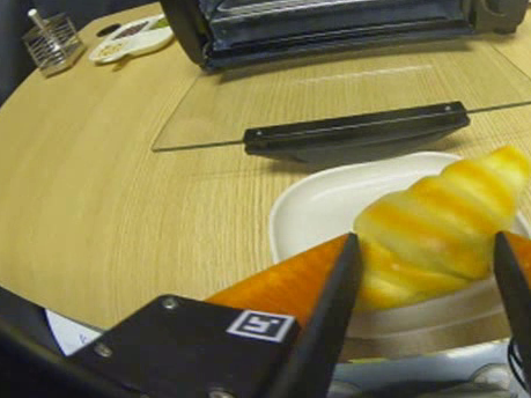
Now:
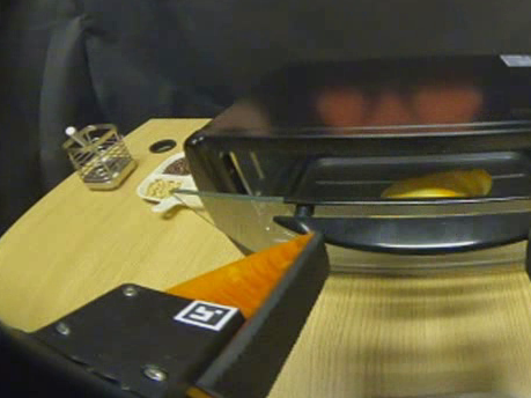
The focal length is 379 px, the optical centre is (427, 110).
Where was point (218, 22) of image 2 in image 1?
out of view
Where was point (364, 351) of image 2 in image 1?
[292, 115]
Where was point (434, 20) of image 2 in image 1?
out of view
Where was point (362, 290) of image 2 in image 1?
[289, 79]
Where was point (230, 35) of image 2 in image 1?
out of view
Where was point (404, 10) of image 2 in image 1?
out of view
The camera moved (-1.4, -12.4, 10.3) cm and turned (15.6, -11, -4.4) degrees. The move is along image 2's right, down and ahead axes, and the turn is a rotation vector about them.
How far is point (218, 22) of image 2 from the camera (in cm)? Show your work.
In image 1: out of view, so can't triangulate
Depth by eye ≈ 82.1 cm
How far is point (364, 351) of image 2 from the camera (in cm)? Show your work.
In image 1: (292, 115)
Lens distortion: too large to triangulate
Depth by eye ≈ 23.4 cm
